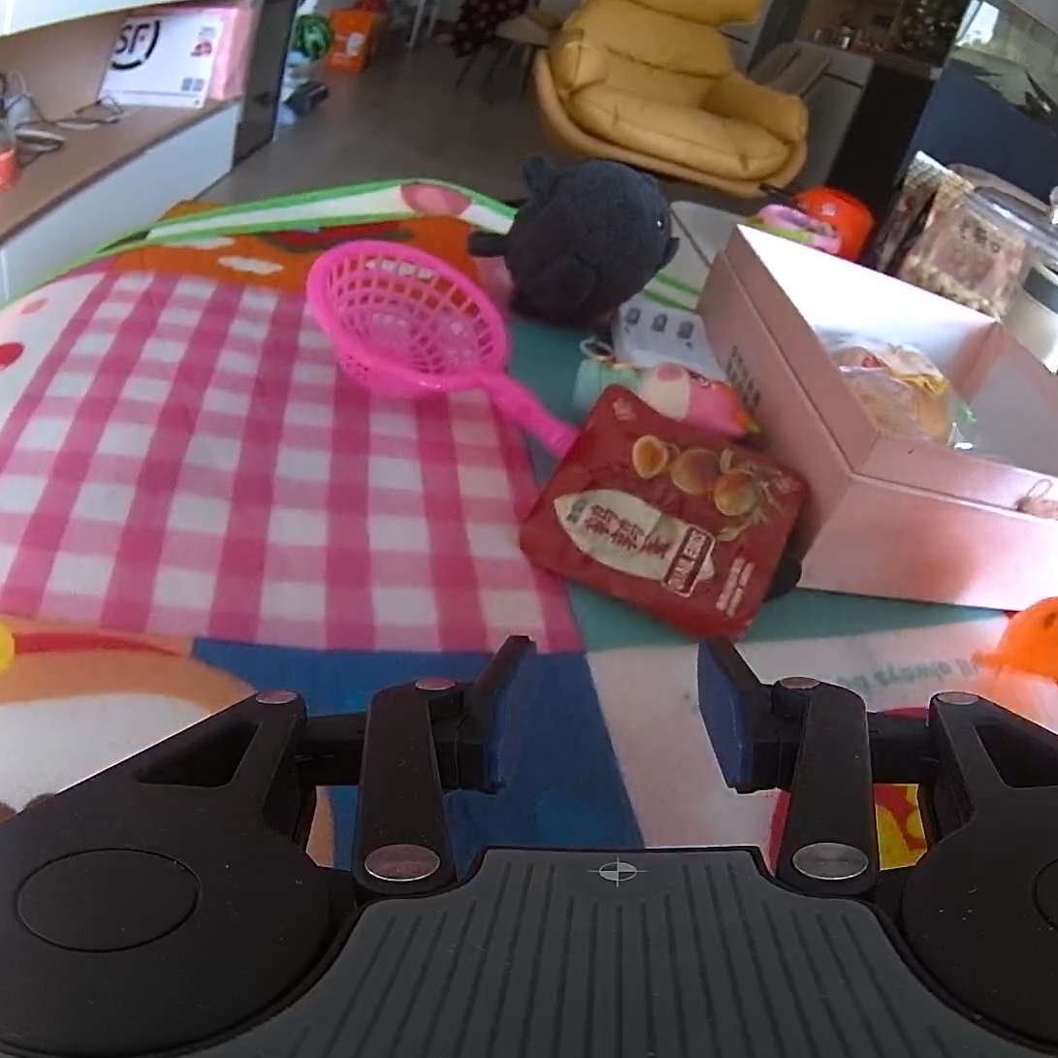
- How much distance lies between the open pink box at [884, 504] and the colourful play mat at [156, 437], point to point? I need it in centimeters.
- approx 23.8 cm
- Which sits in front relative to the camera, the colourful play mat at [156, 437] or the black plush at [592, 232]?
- It's the colourful play mat.
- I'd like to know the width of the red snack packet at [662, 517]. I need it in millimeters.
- Somewhere near 79 mm.
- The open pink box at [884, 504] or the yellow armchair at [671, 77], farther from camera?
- The yellow armchair is more distant.
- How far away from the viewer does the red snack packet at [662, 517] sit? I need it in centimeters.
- That's 22.8 cm.
